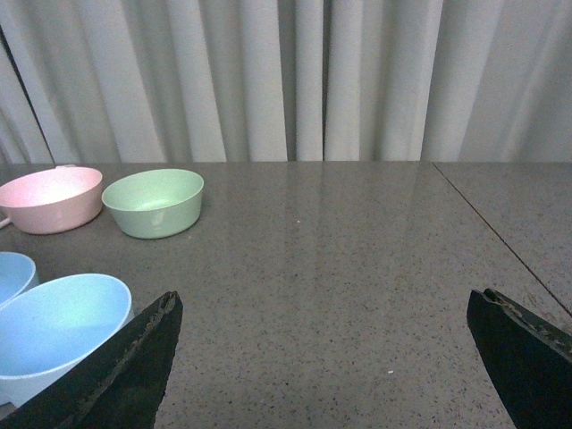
[request] From the fingertips, how far forward (along the gripper axis) is the green bowl at [167, 210] (centimeters)? Reply in plain English.
[reply] Counting only the direction the gripper points, the green bowl at [167, 210] is ahead of the jaw tips by 26.2 centimetres.
[request] How far must I translate sideways so my jaws align with the green bowl at [167, 210] (centimeters)? Reply in plain English.
[reply] Seen from the wrist camera, the green bowl at [167, 210] is offset from the fingertips by 13.8 centimetres left.
